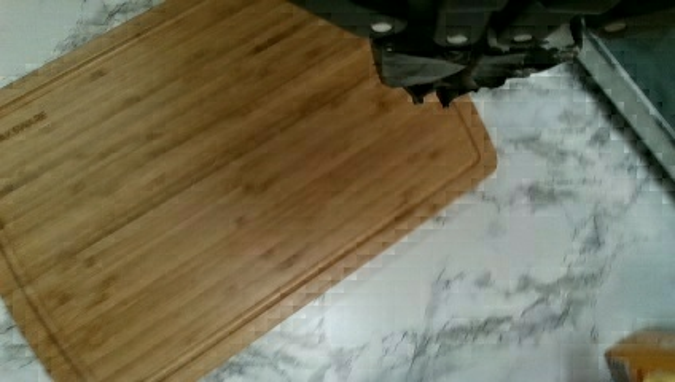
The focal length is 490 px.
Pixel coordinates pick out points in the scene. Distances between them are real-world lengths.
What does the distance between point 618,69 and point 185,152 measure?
390 millimetres

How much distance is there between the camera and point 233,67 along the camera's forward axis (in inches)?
17.40

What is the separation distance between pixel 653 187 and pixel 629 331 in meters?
0.141

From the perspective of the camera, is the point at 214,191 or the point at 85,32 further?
the point at 85,32

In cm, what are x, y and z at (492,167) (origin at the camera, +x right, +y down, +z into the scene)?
(13.4, -1.6, 44.8)

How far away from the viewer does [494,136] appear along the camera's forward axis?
46.8 centimetres

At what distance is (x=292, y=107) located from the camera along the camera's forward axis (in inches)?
17.27

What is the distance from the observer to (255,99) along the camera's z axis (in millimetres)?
437

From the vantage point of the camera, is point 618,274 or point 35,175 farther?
point 618,274

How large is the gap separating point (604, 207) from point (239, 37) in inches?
14.78

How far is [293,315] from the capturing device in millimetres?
413

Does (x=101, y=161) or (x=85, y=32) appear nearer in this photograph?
(x=101, y=161)

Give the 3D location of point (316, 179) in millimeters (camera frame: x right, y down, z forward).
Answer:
(-25, -6, 427)

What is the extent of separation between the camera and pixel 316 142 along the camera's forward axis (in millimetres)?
434

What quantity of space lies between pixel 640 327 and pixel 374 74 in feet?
1.096

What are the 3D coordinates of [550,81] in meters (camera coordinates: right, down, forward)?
(0.202, -0.103, 0.486)

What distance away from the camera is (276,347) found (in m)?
0.406

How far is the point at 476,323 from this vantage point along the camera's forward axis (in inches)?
16.89

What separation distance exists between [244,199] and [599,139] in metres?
0.343

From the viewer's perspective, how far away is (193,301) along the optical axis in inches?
15.66

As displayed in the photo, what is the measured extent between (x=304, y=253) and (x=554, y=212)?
236 mm
